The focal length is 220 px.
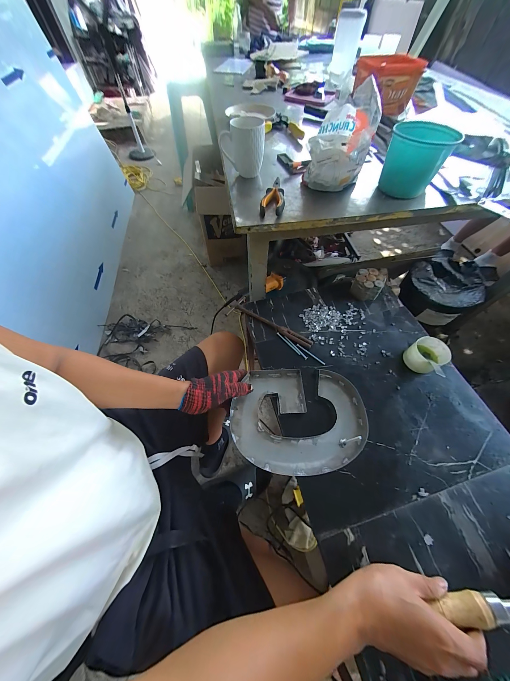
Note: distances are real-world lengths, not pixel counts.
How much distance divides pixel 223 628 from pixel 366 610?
17.2cm

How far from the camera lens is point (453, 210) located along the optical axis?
20.93 inches

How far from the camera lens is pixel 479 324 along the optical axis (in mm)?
1248

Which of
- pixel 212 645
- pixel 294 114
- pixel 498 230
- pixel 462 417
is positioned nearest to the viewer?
pixel 212 645

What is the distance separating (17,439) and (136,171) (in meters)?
2.68

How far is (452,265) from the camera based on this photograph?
42.52 inches

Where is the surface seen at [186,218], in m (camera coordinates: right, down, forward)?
(-0.556, -0.986, 1.766)

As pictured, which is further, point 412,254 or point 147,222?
point 147,222

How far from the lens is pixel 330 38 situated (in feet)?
4.91

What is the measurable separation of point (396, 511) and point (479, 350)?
1.27 metres

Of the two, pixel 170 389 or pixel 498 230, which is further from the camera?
pixel 498 230

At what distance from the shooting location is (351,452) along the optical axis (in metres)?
0.40

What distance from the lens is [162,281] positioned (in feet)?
4.68

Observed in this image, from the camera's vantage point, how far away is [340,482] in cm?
38.2

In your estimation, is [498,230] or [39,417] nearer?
[39,417]

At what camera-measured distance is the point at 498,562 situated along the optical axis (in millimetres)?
328

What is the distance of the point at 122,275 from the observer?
1.46m

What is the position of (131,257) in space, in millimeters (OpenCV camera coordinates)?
(-887, -592, 1566)

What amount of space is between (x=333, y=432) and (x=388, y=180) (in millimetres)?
606

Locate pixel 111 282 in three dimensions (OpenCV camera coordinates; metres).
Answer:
(-0.903, -0.366, 1.380)

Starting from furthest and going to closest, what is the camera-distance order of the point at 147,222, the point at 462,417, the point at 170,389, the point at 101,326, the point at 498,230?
1. the point at 147,222
2. the point at 498,230
3. the point at 101,326
4. the point at 462,417
5. the point at 170,389

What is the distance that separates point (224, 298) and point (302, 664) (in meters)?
1.29

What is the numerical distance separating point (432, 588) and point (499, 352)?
4.622 ft
